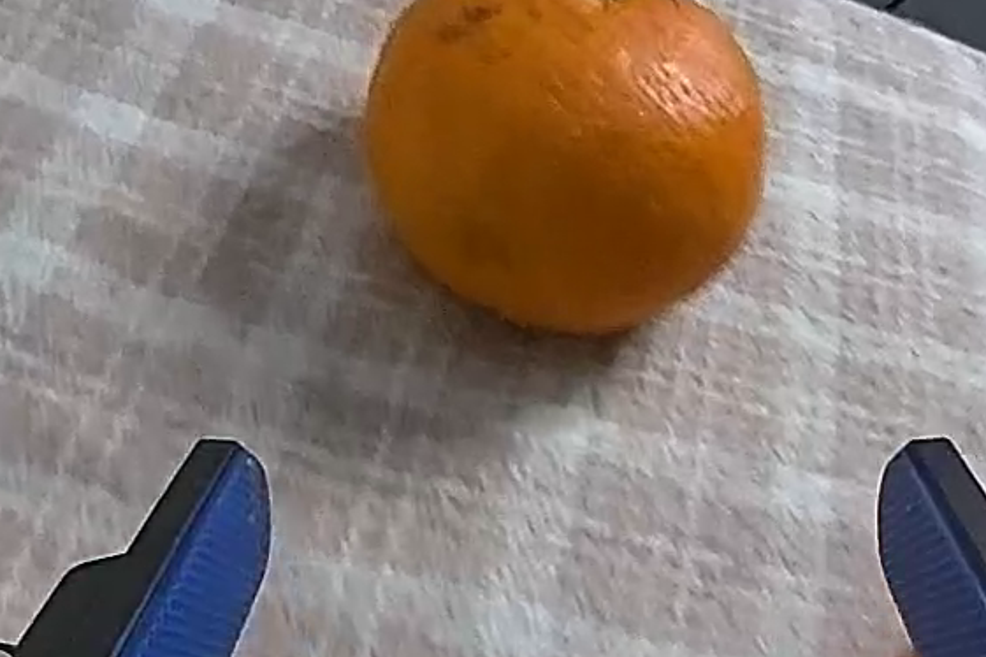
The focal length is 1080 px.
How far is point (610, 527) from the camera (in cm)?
17.4
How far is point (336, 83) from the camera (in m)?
0.22
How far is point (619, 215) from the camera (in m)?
0.17
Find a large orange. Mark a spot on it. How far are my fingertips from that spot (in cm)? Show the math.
Where the fingertips would meet: at (573, 455), depth ≈ 13.1 cm
Large orange: at (561, 122), depth ≈ 16.7 cm
Ahead = object depth − fingertip depth = 16.7 − 13.1 = 3.6 cm
Right of the fingertips ≈ -0.2 cm
Down from the fingertips ≈ -4.3 cm
Straight-line distance = √(ahead² + right² + down²) = √(3.6² + (-0.2)² + (-4.3)²) = 5.6 cm
